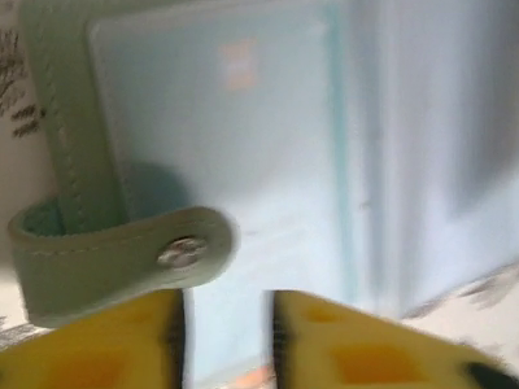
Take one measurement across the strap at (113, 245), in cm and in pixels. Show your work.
Actual span ≈ 4.1 cm
Opposite edges: (18, 273), (221, 214)
Span in the image = √((221 - 18)² + (273 - 214)²) = 211 px
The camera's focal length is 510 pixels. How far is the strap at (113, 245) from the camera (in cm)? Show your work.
Distance = focal length × actual span / span in the image = 510 × 4.1 / 211 = 9.9 cm
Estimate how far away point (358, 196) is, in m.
0.13
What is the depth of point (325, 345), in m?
0.07
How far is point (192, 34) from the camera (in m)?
0.11
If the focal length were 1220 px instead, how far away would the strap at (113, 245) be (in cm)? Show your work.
Distance = focal length × actual span / span in the image = 1220 × 4.1 / 211 = 23.7 cm
